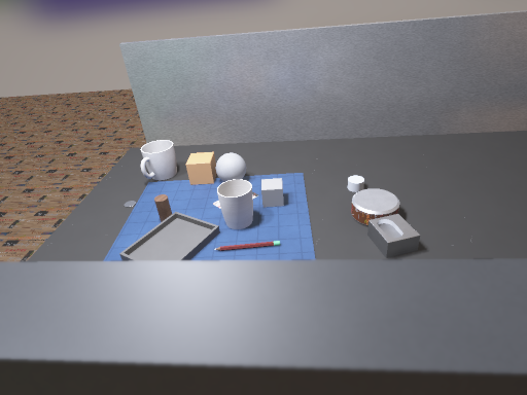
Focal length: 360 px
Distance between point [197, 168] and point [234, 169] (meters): 0.090
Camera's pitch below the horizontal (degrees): 32
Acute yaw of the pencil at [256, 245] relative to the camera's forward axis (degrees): 90
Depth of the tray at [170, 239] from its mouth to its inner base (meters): 0.011
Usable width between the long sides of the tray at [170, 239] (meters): 0.100
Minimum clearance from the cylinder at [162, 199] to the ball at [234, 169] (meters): 0.138
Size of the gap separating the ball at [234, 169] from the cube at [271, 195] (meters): 0.068
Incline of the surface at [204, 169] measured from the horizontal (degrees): 90
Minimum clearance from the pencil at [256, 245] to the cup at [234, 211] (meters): 0.050
